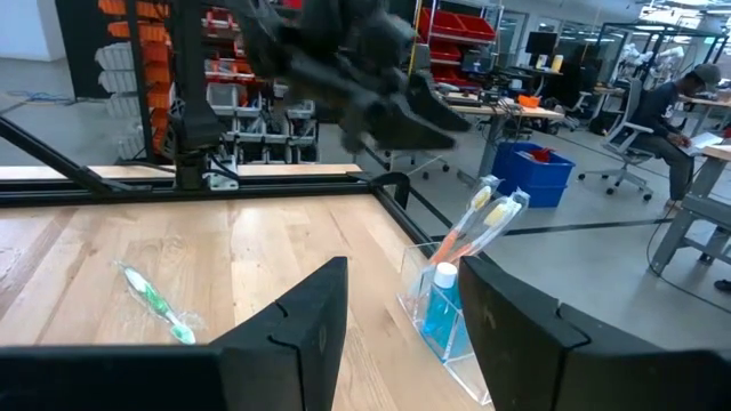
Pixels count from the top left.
lateral correction for the white cap at (446, 275): right
the holder at (432, 306) lateral displacement (inches; positive means right): 2.5
gripper-frame offset to the toothbrush at (181, 331) (inches; use signs: + is right and up and forward): (-8.5, -8.4, 9.2)
